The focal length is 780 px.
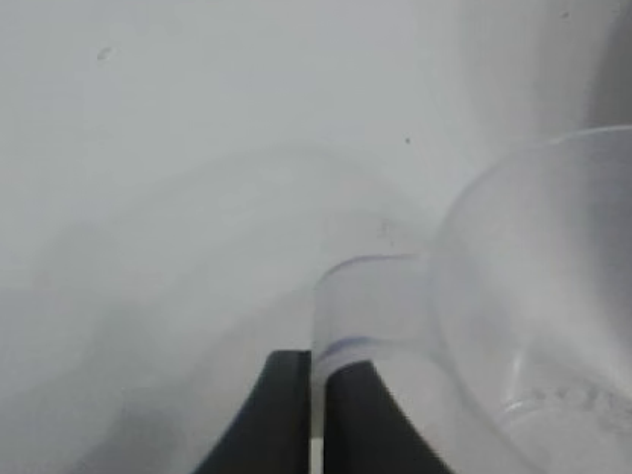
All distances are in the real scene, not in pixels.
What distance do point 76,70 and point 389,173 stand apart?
0.106 metres

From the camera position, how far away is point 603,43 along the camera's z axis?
0.735 ft

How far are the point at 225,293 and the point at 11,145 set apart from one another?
85 millimetres

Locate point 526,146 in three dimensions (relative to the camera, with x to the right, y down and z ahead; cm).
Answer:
(5.6, -2.4, 20.9)

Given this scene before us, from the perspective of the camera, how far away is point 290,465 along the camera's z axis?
8.6 cm

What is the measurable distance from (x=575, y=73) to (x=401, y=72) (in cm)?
4.9

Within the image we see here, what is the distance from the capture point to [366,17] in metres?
0.240

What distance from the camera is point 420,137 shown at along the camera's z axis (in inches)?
8.84

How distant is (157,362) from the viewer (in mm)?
215

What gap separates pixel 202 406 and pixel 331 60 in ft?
0.355

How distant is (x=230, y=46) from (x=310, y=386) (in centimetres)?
16.1

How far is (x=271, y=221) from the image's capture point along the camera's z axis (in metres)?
0.223

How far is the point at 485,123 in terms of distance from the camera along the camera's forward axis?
0.223 meters

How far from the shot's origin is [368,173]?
0.223m

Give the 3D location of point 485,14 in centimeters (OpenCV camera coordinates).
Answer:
(5.1, -6.7, 23.4)

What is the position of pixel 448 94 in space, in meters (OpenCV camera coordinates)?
(0.039, -0.041, 0.227)

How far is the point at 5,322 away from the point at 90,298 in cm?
2.5

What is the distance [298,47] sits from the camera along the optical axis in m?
0.240
